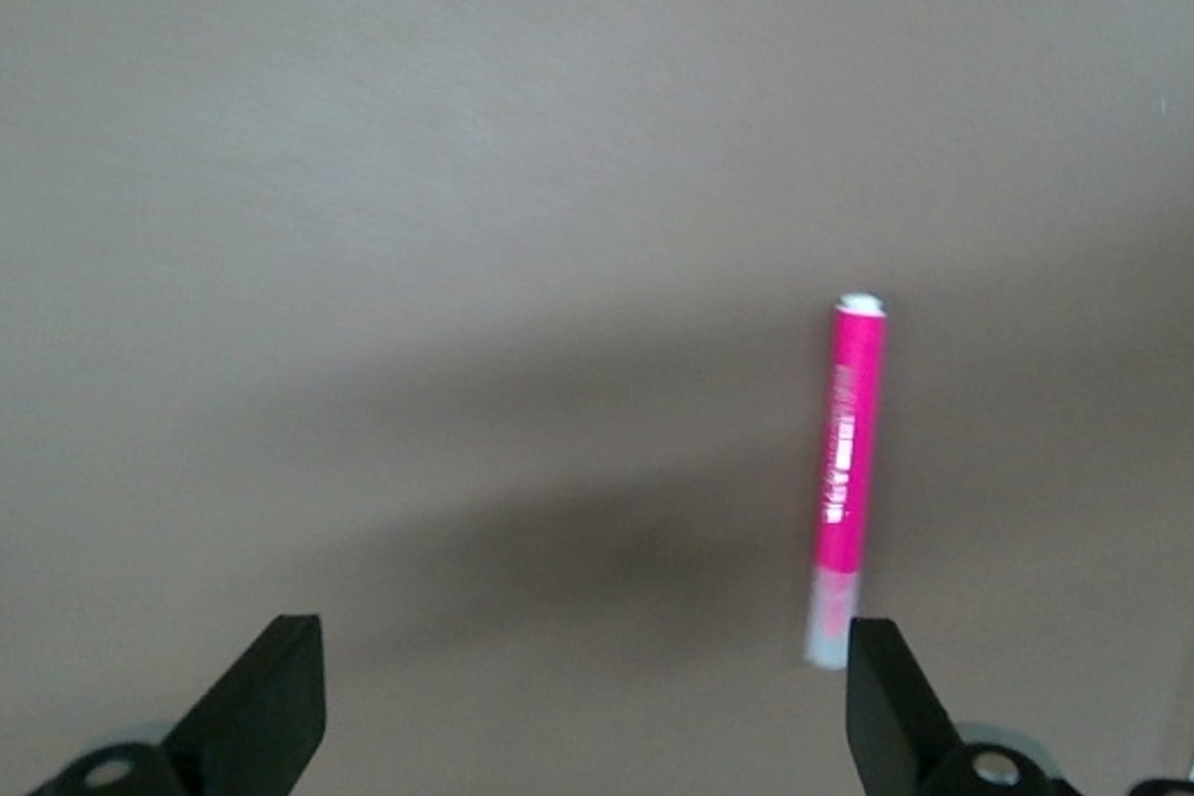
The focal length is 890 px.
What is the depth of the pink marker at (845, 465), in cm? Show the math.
Physical size ~ 13.6 cm
Edge pixels: (826, 666), (863, 294)
Size in pixels = sqrt((863 - 826)**2 + (666 - 294)**2) = 374 px
Distance from the camera = focal length * physical size / size in pixels = 890 * 13.6 / 374 = 32.4 cm
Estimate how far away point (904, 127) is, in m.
0.31
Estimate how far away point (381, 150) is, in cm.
28.6
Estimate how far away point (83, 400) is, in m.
0.28
